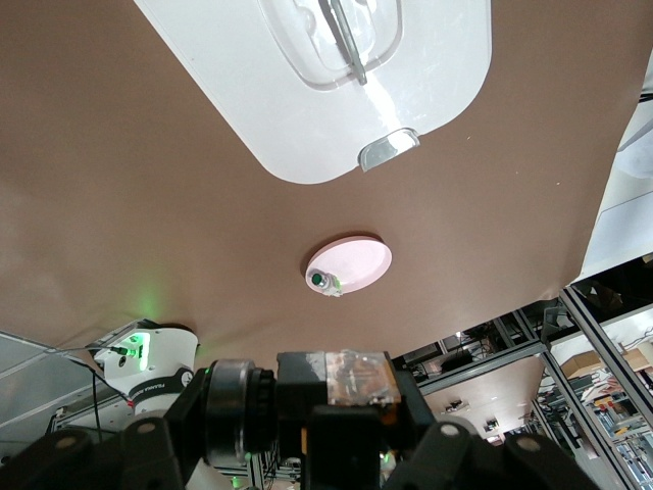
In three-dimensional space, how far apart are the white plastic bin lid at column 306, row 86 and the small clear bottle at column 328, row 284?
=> Roughly 0.545 m.
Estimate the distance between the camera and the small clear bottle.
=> Roughly 0.835 m.
